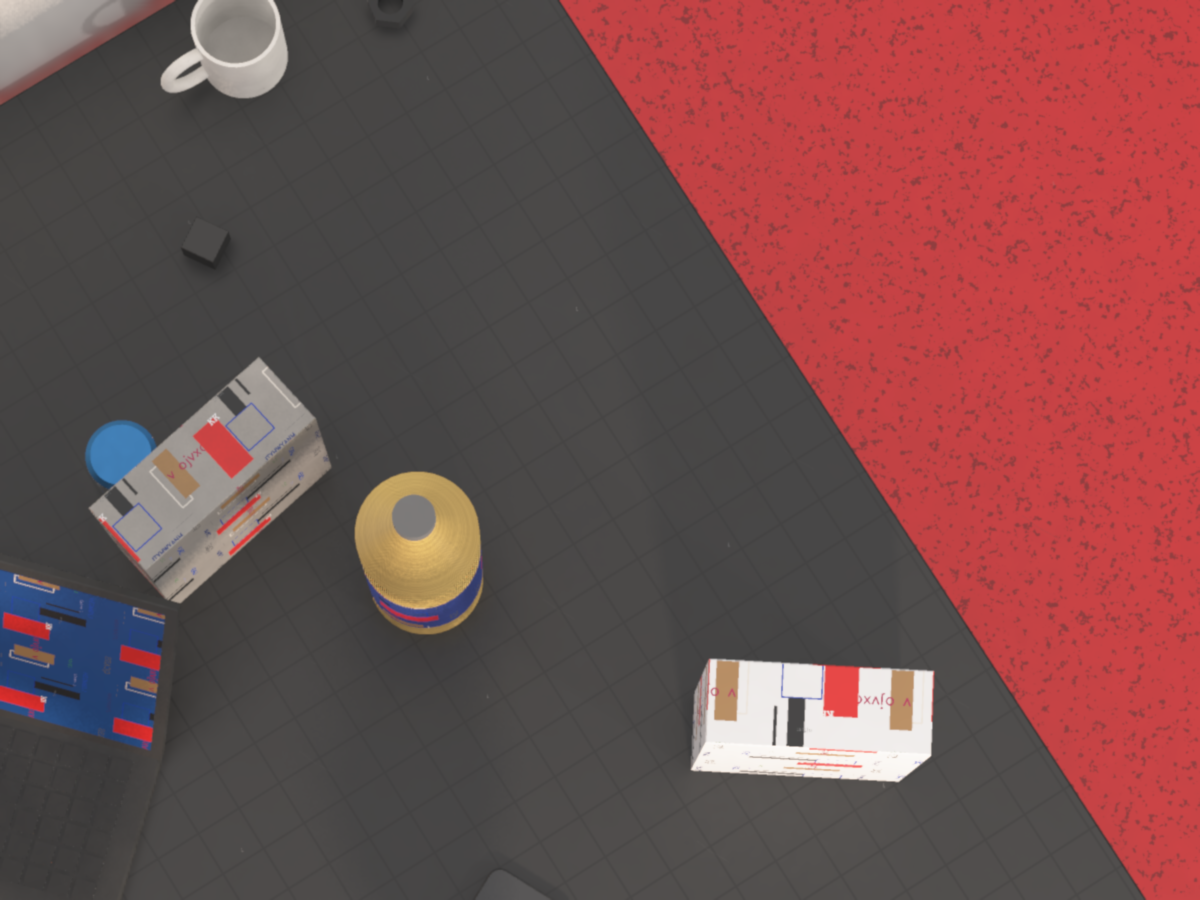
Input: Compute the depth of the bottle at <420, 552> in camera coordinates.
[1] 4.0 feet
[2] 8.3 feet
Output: 2
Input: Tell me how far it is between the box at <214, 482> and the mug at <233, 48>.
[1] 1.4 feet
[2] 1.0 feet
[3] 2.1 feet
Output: 1
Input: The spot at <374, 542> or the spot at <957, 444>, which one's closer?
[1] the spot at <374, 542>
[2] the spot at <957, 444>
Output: 1
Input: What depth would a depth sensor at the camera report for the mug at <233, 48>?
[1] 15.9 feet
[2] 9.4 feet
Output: 2
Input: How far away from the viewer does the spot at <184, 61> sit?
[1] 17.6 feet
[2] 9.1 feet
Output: 2
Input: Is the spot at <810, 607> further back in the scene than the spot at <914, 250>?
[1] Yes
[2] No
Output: 2
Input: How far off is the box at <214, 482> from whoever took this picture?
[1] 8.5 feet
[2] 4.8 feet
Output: 1
